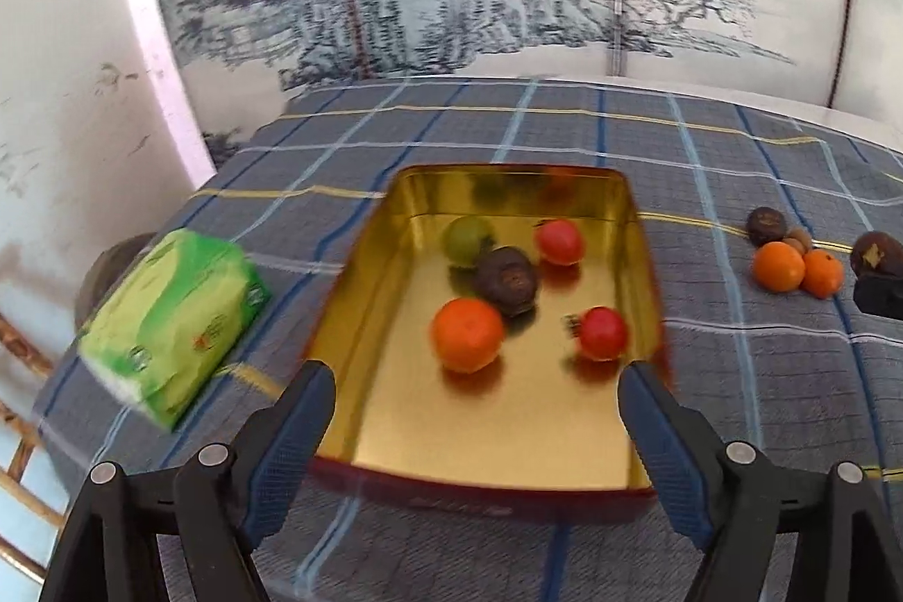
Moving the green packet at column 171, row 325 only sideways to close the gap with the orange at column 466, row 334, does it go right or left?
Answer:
Right
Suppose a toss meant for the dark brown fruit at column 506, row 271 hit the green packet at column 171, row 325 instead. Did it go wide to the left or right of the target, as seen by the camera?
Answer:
Left
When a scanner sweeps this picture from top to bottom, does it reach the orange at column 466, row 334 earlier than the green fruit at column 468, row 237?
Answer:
No
